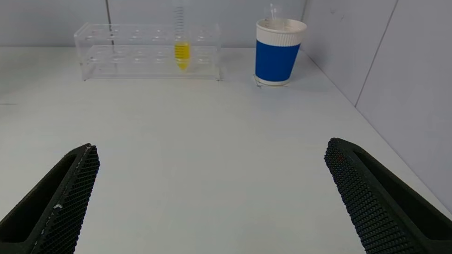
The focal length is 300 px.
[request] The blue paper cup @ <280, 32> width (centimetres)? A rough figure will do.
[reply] roughly 6 centimetres
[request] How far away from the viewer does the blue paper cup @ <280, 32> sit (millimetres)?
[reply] roughly 441 millimetres
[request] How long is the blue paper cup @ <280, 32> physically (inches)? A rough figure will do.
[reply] roughly 4 inches
